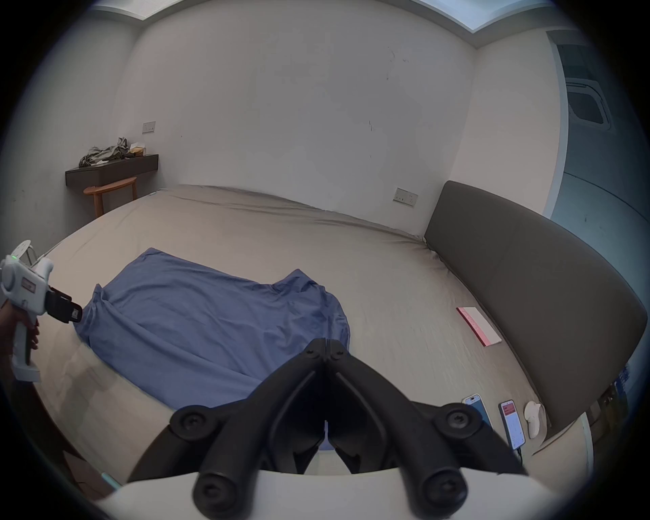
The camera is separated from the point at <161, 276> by 0.41 m.
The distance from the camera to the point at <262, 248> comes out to 0.67 m.
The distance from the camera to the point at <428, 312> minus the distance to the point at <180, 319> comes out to 0.25 m.
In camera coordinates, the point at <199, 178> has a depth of 1.18 m.
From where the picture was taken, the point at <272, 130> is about 1.05 m away.
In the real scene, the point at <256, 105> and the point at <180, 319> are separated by 1.31 m, point to point.
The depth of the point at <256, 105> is 0.95 m.
